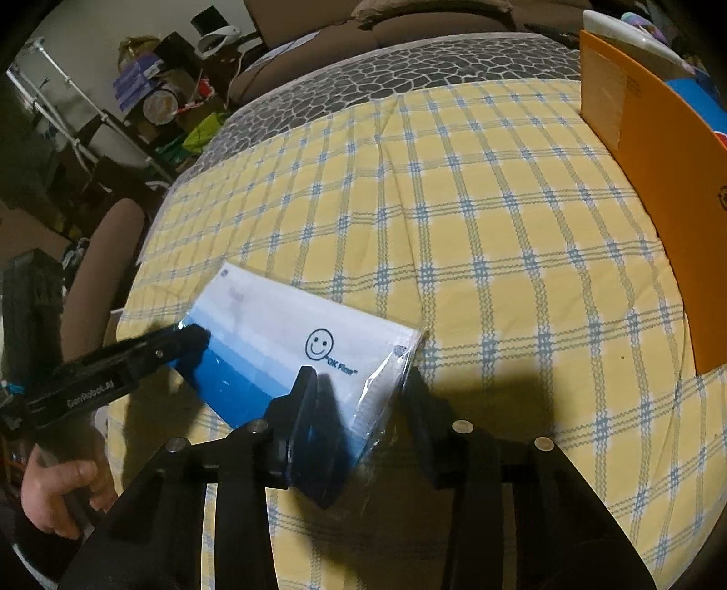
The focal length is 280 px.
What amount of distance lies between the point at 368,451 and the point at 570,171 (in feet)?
0.717

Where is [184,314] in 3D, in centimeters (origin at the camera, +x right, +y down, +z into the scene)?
(-15.5, 1.2, 21.8)

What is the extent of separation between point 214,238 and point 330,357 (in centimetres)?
19.2

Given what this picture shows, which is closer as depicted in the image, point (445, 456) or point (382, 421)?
point (445, 456)

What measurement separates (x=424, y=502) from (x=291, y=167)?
28.5cm

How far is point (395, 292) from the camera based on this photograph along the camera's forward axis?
5.83 inches

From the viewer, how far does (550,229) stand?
0.131m

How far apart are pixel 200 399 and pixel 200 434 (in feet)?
0.085

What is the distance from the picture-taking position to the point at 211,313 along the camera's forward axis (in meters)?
0.191

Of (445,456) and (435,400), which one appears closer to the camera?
(445,456)

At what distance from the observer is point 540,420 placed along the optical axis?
9.7cm

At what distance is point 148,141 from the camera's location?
3.829ft

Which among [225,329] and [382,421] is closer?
[382,421]

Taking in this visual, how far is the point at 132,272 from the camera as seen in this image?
2.091ft

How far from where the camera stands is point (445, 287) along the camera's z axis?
14.2cm

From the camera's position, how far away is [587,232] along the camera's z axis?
120 millimetres

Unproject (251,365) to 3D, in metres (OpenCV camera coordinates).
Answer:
(-0.064, 0.039, 0.158)
